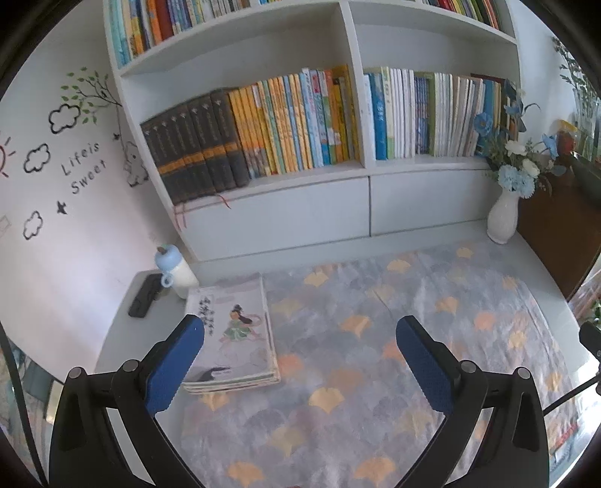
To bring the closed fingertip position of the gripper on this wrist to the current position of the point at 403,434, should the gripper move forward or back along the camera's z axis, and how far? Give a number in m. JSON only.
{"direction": "forward", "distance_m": 0.096}

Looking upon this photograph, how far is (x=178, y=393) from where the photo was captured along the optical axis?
1.081ft

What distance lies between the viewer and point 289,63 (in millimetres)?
450

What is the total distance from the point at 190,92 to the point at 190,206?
338mm

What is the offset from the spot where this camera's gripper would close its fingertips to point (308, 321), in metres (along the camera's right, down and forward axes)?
(0.020, 0.096, 0.287)

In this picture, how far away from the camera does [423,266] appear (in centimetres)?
45.9

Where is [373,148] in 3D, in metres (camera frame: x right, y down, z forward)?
(0.162, -0.219, 0.442)

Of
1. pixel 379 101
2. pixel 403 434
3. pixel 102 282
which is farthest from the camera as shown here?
pixel 102 282

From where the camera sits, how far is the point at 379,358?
333 millimetres

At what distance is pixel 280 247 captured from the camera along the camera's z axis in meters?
0.59

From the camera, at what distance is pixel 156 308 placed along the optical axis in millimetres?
511

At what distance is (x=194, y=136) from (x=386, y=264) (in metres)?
0.50

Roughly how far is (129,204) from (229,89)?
1.60 meters

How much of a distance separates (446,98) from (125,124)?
2174 millimetres

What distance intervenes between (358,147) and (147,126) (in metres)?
0.47

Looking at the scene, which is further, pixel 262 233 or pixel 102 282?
pixel 102 282

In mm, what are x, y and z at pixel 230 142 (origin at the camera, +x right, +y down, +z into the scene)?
(-139, -224, 426)

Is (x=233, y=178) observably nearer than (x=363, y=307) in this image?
No

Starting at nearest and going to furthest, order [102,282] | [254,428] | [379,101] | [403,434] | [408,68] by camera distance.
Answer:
[403,434]
[254,428]
[379,101]
[408,68]
[102,282]

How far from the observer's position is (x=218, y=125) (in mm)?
399

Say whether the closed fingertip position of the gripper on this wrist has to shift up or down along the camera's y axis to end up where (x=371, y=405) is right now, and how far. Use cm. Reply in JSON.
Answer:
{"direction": "down", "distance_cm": 19.5}

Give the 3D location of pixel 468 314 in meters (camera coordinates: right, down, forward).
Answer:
(0.320, 0.120, 0.337)

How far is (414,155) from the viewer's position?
1.552 feet

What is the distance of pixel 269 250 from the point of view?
59.8 cm

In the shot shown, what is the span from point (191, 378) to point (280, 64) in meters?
0.71

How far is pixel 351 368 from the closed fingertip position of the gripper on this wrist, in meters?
0.27

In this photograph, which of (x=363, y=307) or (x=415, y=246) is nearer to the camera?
(x=363, y=307)
